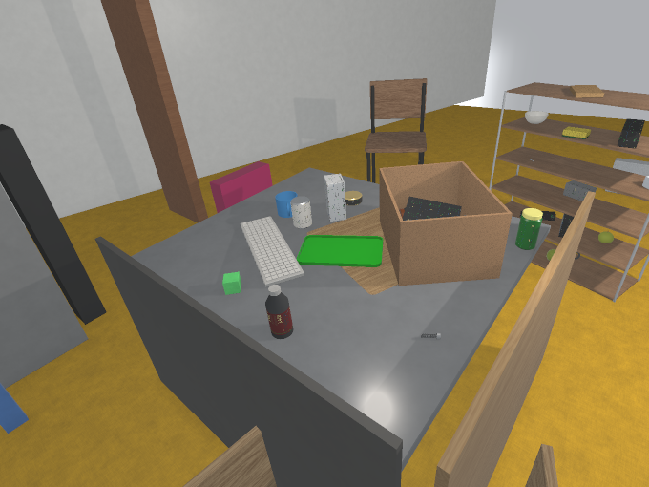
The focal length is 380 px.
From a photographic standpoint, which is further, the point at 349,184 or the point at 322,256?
the point at 349,184

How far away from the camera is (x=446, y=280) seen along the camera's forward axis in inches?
44.83

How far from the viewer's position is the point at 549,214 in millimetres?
2211

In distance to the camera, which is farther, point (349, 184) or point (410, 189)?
point (349, 184)

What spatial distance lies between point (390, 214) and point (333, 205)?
1.114 feet

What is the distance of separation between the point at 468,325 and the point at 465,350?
0.295ft

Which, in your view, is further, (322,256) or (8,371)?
(8,371)

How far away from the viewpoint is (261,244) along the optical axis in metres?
1.373

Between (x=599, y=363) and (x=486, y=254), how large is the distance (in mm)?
983

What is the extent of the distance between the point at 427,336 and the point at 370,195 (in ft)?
2.801

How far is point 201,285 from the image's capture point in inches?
48.20

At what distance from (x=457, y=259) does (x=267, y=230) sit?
0.709m

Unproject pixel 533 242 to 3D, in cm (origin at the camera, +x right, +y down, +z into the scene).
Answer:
(67.3, -0.5, 122.4)

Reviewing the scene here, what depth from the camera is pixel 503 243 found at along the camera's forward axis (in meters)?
1.071

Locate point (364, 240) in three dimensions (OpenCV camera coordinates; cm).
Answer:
(14.2, -1.3, 137.1)

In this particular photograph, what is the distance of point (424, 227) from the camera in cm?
103.9

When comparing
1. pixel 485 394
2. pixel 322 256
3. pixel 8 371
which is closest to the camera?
pixel 485 394

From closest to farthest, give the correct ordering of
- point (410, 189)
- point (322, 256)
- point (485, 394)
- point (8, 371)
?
point (485, 394) → point (322, 256) → point (410, 189) → point (8, 371)

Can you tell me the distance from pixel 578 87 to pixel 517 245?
1.112 metres

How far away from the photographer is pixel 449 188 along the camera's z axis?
1.405 m

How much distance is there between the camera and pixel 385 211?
131.0 cm

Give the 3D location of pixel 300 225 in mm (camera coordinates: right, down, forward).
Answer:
(-96, -69, 1470)

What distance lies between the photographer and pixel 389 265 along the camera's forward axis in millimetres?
1234
